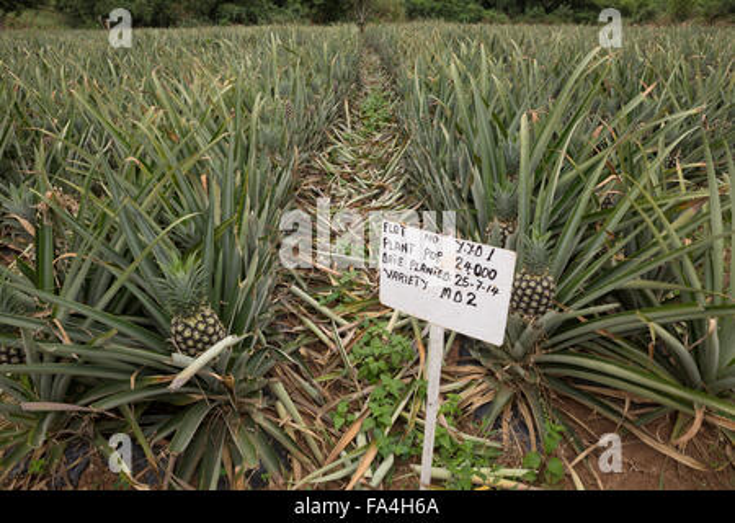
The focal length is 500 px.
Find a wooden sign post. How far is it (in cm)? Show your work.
Location: (445, 296)
Edge pixels: (428, 482), (438, 234)
Size in the image = √((438 - 428)² + (482 - 234)²) = 248 px
True size ≈ 54.9 cm
Depth = focal length × true size / size in the image = 500 × 54.9 / 248 = 110.7 cm
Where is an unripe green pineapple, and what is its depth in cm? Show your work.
Location: (190, 309)
Edge pixels: (177, 262), (201, 352)
Size in the image = √((201 - 177)² + (352 - 262)²) = 93 px
True size ≈ 21.9 cm
Depth = focal length × true size / size in the image = 500 × 21.9 / 93 = 117.7 cm
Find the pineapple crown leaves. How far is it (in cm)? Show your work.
Location: (182, 286)
Edge pixels: (175, 314), (188, 257)
Size in the image = √((188 - 175)² + (314 - 257)²) = 58 px
True size ≈ 13.4 cm
Depth = focal length × true size / size in the image = 500 × 13.4 / 58 = 115.5 cm
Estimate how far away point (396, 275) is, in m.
1.192
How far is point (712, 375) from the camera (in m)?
1.218
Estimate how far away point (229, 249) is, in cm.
142.2
